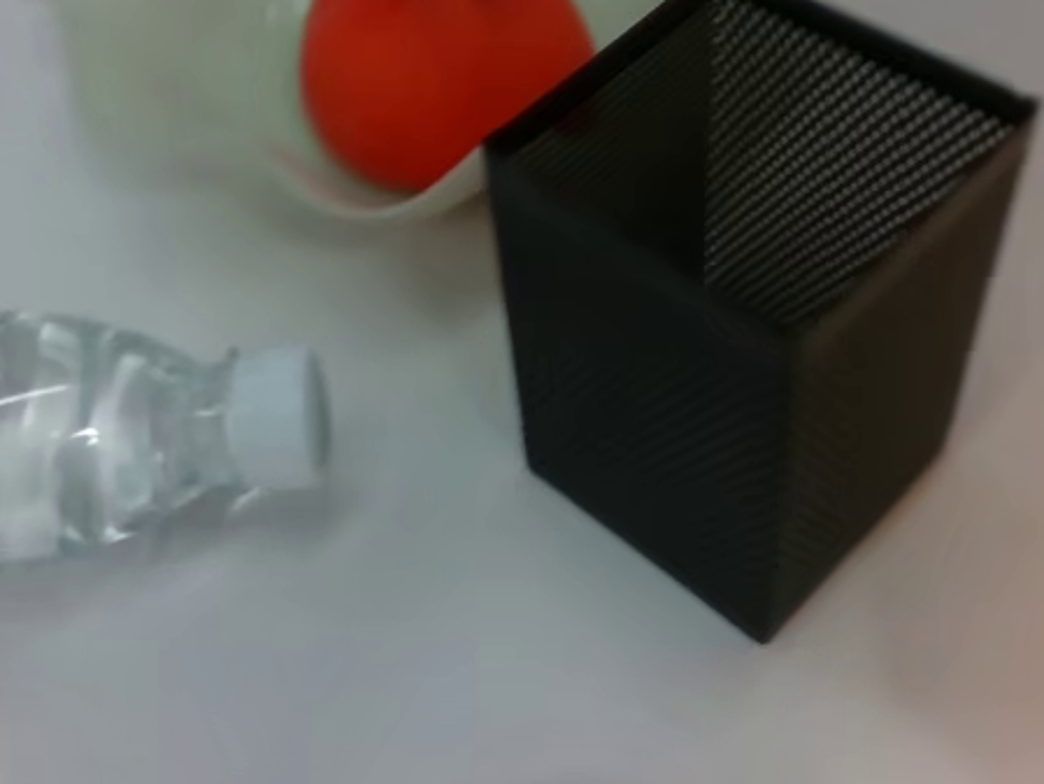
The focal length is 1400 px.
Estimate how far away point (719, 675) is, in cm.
30.5
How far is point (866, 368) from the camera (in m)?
0.255
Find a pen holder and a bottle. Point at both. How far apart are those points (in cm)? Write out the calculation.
Pen holder: pixel (752, 210), depth ≈ 32.8 cm
Bottle: pixel (15, 436), depth ≈ 31.0 cm
Gap in the image plane ≈ 17.3 cm
Depth gap = 32.8 - 31.0 = 1.8 cm
Total distance = √(gap in the image plane² + depth gap²) = √(17.3² + 1.8²) = 17.4 cm
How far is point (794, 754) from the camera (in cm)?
29.3
